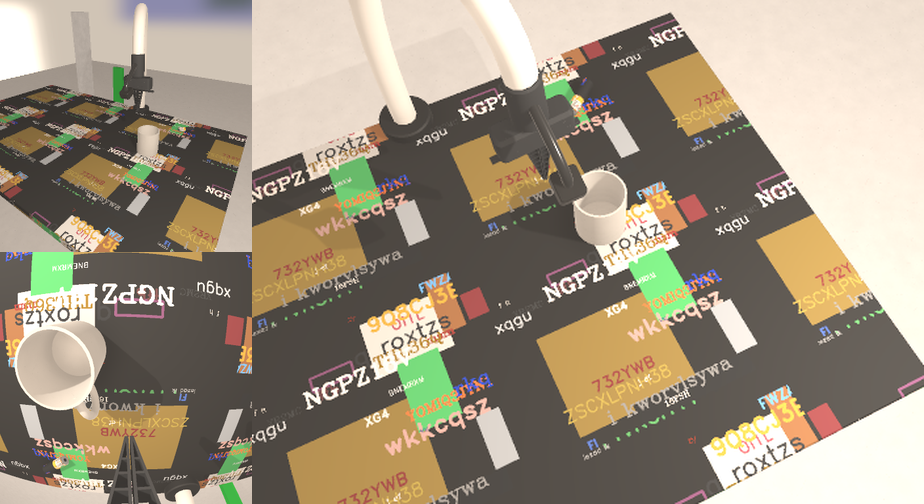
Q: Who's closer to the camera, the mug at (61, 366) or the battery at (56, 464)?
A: the mug
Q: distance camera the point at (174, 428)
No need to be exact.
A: approximately 0.28 meters
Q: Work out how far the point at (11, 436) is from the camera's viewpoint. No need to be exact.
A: approximately 0.29 meters
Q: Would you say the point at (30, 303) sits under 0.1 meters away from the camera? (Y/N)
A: N
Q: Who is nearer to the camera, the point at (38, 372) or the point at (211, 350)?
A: the point at (38, 372)
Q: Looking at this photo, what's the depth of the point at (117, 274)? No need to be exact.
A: approximately 0.19 meters
